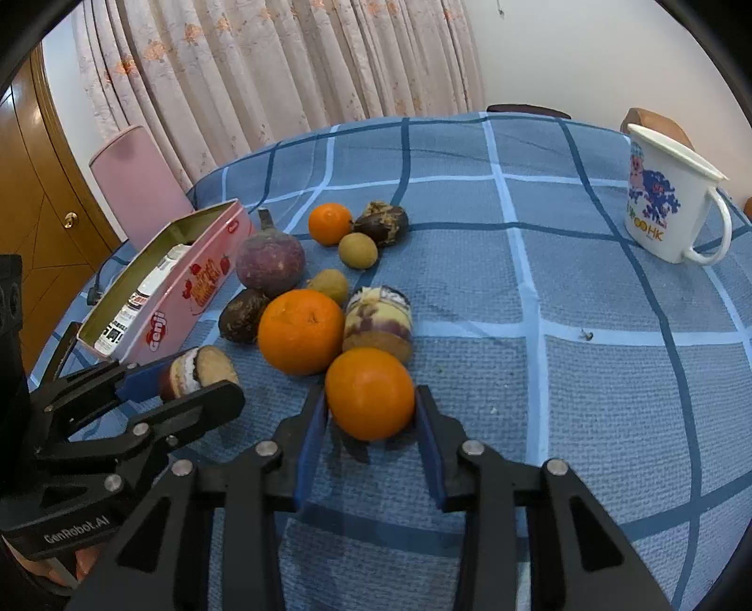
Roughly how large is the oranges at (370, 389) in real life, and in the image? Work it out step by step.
Physical span ≈ 3.7 cm
Edge pixels: (370, 347), (370, 441)
Span in the image = 441 − 347 = 94 px
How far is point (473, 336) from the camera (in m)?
0.141
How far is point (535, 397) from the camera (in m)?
0.109
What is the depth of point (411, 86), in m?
1.316
